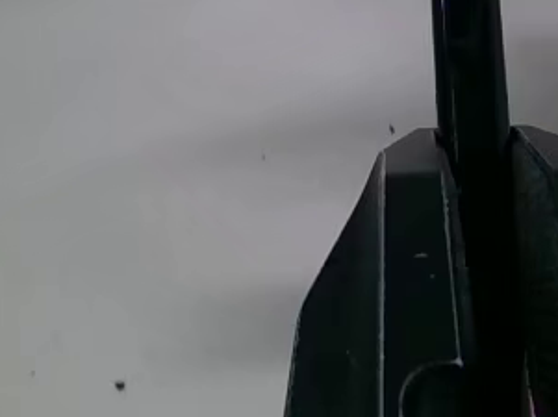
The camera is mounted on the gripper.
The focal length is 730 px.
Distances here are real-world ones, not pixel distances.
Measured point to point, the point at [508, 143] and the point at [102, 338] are 97 mm apart.
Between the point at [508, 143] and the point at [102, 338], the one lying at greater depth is the point at [102, 338].
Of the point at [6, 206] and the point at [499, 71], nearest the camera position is the point at [499, 71].
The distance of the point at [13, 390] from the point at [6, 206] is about 38 mm.
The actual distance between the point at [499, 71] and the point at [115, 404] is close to 100 mm.
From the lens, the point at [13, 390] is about 153 mm away.
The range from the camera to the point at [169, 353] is 153 mm.
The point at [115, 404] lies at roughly 151 mm from the camera.
